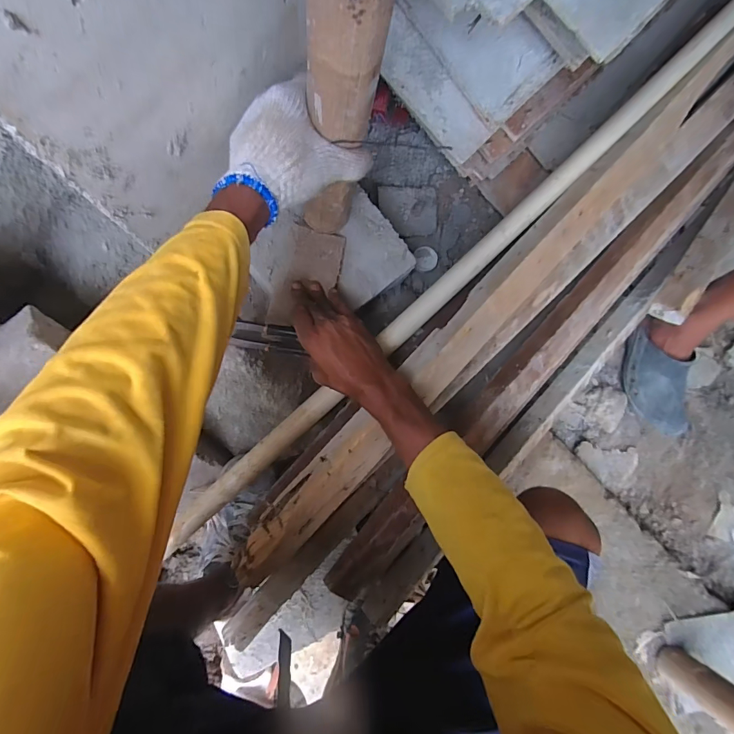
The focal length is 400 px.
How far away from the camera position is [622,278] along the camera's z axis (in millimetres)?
677

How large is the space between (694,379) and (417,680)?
845 mm

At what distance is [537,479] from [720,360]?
1.795ft

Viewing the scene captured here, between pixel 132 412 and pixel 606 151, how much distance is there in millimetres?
707

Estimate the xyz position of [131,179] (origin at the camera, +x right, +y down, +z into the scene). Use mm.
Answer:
(-199, -159, 330)

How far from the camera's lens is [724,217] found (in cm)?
72.5

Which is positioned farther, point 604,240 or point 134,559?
point 604,240

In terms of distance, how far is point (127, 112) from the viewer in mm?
277

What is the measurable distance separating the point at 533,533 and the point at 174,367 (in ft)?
1.041

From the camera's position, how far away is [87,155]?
27.6 centimetres

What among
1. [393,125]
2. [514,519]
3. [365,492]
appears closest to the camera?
[514,519]

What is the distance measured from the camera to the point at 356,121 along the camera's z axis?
334 millimetres

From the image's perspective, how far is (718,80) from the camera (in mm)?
702

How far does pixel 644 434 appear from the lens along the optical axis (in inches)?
31.93

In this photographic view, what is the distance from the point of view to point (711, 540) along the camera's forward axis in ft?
2.749

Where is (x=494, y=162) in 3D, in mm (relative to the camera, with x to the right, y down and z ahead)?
(210, -338, 661)

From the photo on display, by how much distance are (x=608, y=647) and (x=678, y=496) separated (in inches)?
28.41

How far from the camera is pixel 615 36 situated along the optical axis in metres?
0.444

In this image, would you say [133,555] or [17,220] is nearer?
[133,555]

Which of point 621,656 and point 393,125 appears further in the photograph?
point 393,125

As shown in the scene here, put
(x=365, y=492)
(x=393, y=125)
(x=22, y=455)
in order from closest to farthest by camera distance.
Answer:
(x=22, y=455) < (x=365, y=492) < (x=393, y=125)

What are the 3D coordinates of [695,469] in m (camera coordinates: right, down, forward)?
(0.690, 0.216, 0.850)

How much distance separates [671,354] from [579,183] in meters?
0.411
